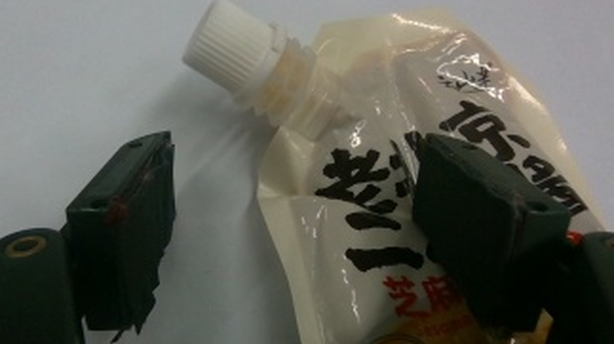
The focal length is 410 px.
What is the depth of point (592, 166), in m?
0.112
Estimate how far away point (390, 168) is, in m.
0.089
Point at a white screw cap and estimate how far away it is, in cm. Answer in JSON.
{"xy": [234, 48], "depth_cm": 9.0}
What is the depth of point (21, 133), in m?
0.115
